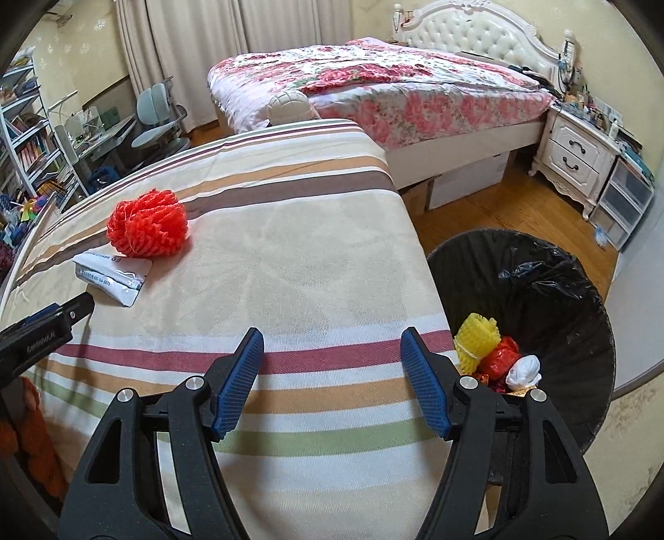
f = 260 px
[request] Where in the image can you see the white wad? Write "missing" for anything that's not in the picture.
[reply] [525, 370]
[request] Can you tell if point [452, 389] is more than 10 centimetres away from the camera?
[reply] no
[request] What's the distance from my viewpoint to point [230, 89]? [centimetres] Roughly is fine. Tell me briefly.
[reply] 75 centimetres, roughly.
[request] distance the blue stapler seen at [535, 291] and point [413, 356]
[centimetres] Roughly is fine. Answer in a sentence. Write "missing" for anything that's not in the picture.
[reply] missing
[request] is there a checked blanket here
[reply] no
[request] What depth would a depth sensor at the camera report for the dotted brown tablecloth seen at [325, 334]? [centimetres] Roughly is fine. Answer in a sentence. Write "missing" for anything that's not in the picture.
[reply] missing
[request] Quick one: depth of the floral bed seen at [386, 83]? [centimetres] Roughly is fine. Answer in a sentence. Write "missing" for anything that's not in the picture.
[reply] Its depth is about 54 centimetres.
